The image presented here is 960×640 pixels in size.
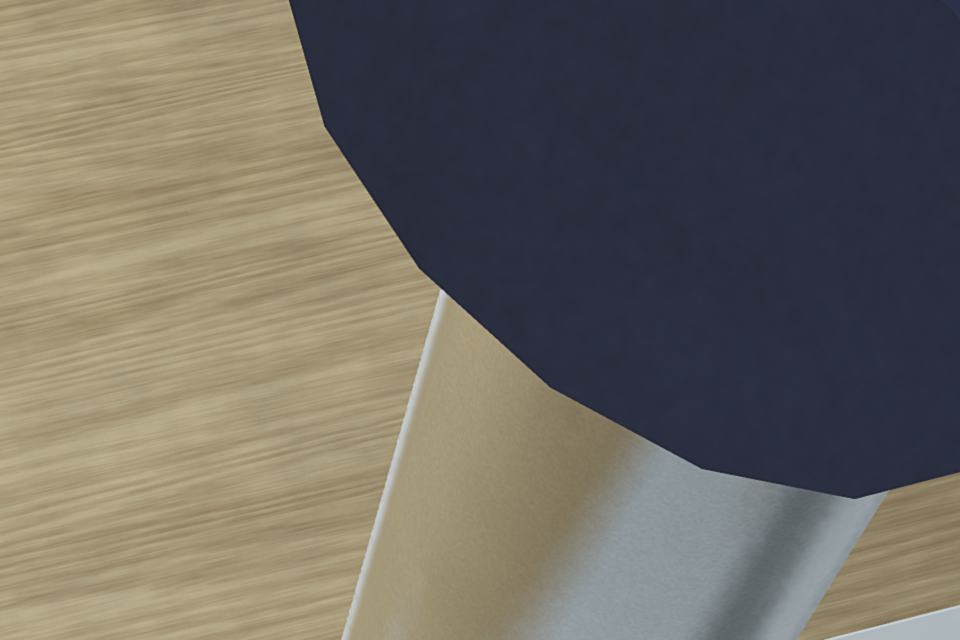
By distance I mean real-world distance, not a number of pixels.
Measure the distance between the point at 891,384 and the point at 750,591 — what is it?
4.17 inches

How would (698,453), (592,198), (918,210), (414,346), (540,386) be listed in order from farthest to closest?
(414,346) > (540,386) > (698,453) > (592,198) > (918,210)

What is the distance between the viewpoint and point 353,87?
29.9cm

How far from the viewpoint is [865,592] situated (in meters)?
1.645

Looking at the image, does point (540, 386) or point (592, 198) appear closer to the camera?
point (592, 198)

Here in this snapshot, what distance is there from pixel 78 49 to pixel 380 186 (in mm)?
1687

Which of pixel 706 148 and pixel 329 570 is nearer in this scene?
pixel 706 148

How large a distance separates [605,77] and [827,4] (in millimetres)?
33

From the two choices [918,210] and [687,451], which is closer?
[918,210]

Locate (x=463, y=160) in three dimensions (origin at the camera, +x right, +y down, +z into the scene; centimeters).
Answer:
(-0.2, -1.8, 29.6)

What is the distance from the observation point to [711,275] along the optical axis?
28.3cm

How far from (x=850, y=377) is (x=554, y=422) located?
7.8cm

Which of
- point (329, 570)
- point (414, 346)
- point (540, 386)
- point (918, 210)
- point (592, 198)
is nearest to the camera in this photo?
point (918, 210)

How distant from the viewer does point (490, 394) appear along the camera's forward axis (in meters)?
0.362

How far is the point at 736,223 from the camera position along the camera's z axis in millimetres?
274

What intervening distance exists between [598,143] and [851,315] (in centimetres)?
3.3

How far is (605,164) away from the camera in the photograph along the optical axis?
281 millimetres

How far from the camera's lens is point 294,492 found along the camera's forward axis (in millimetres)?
1695

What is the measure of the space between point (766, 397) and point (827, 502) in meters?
0.069

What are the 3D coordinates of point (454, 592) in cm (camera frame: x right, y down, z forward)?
(-0.4, 4.3, 40.3)

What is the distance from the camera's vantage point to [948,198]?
25.2 cm

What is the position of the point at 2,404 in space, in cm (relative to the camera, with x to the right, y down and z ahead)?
(-32.2, 5.7, 174.2)

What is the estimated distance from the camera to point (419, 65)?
28.9cm
